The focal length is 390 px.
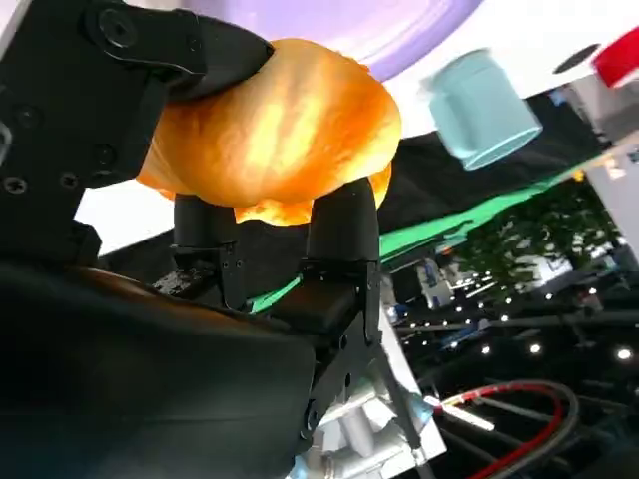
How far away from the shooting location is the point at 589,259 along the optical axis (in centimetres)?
397.0

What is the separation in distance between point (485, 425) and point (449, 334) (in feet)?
3.969

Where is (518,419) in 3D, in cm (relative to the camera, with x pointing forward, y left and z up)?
(438.6, -224.8, -200.2)

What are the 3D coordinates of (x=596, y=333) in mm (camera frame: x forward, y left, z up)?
(4558, -3255, -1069)

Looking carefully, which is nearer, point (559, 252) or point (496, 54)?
point (496, 54)

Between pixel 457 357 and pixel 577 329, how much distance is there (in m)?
1.482

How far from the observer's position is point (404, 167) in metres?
0.892

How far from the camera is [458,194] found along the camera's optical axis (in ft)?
2.940

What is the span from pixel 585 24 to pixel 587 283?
5.074 metres

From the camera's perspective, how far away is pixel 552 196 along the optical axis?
3977 mm

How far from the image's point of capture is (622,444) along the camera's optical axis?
3351 millimetres

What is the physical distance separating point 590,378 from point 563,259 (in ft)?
4.898

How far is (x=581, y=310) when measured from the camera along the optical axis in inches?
180.28

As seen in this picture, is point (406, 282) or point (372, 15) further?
point (406, 282)

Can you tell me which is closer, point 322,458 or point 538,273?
point 322,458

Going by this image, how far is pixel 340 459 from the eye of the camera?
154.2cm

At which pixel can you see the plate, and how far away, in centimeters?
[379,24], 26.4 centimeters

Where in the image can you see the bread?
(275,135)

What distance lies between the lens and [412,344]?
18.363ft
